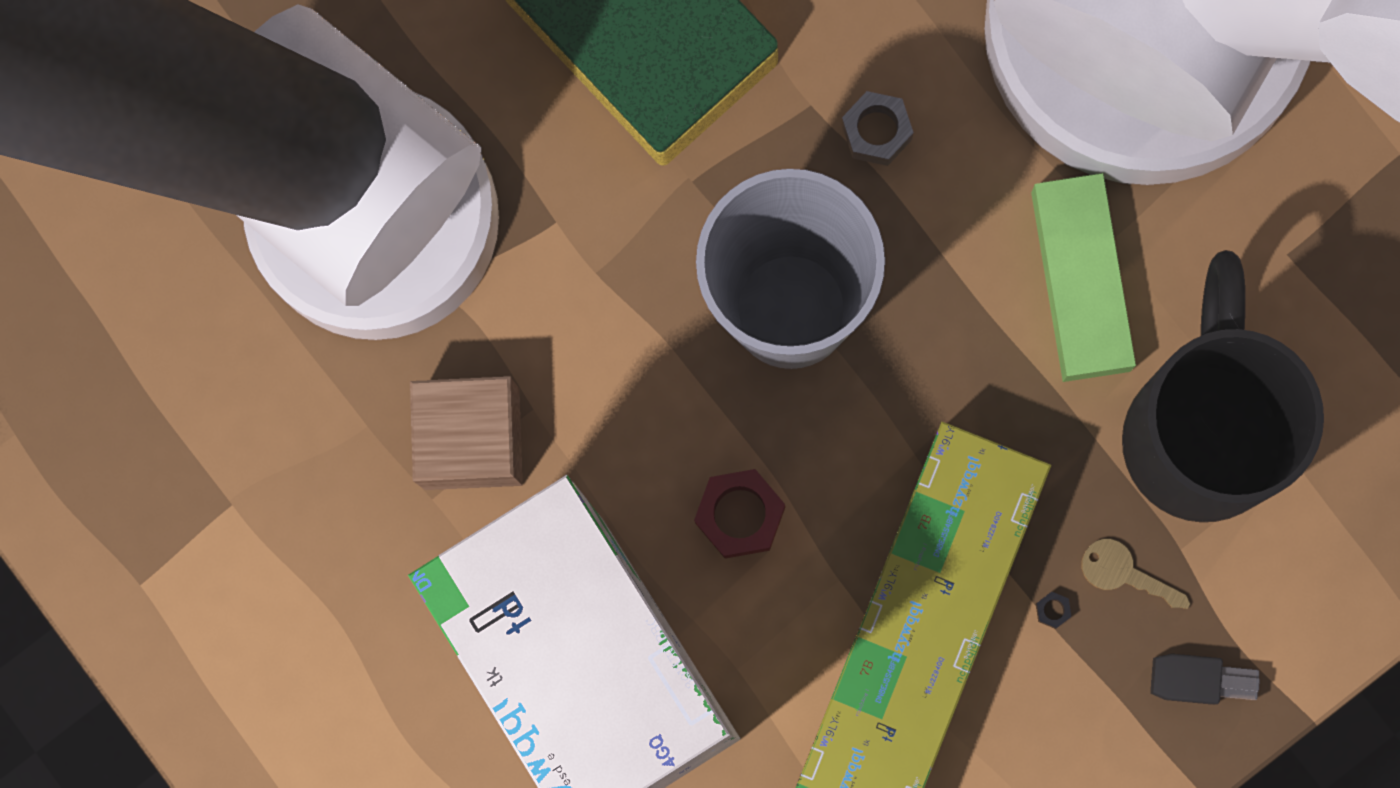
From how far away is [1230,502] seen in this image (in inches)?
41.62

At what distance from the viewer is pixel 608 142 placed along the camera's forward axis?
3.841 ft

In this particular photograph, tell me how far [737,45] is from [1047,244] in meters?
0.148

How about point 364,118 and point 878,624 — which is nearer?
point 364,118

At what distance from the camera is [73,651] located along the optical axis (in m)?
1.152

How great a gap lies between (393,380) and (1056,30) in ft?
1.024

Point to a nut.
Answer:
(1055, 598)

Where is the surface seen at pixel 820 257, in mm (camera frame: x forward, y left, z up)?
(1146, -49, 55)

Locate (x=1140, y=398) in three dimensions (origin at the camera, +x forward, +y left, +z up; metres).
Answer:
(1.103, -0.171, -0.002)

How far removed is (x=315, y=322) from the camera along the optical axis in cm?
115.1

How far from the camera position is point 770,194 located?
1.070 meters

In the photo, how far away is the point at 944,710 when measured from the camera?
3.604ft

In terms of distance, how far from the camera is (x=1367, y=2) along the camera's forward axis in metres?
0.849

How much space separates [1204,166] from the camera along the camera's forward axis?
1.137 metres

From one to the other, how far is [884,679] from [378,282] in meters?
0.249

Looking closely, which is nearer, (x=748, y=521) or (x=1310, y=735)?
(x=748, y=521)

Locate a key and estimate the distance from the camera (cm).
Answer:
[1123, 571], 113.8 cm

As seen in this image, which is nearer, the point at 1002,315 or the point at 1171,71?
the point at 1171,71

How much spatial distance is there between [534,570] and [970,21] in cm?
34.3
